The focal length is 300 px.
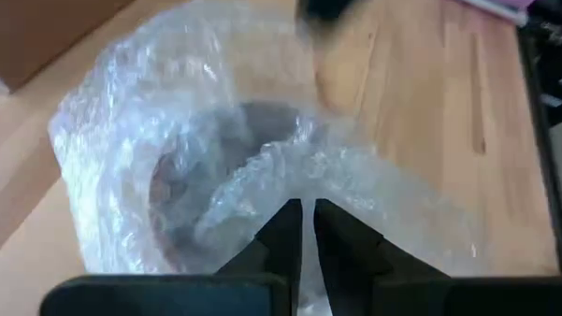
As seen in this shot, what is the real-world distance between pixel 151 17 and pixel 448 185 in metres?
0.322

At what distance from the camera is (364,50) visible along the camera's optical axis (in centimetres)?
34.0

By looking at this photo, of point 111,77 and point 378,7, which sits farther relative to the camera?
point 378,7

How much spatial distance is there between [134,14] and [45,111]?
13.0 centimetres

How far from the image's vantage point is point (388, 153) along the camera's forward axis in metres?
0.273

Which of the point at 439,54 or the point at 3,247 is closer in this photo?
the point at 3,247

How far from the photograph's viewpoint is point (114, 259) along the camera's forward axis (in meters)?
0.169

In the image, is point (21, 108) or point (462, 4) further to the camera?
point (462, 4)

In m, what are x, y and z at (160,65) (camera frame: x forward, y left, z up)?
(0.253, 0.101, 0.077)

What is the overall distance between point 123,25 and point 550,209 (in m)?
0.435

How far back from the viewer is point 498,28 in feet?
1.398

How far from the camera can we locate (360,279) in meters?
0.062

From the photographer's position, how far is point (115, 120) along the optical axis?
0.212m

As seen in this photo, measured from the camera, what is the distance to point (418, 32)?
381mm

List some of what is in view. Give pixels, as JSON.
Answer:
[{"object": "bubble wrap", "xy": [301, 179]}, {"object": "mug", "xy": [199, 175]}]

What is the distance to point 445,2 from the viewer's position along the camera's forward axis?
1.417 feet

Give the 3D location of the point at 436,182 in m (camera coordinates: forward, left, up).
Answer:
(0.269, -0.138, -0.022)

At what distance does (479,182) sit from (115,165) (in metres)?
0.303
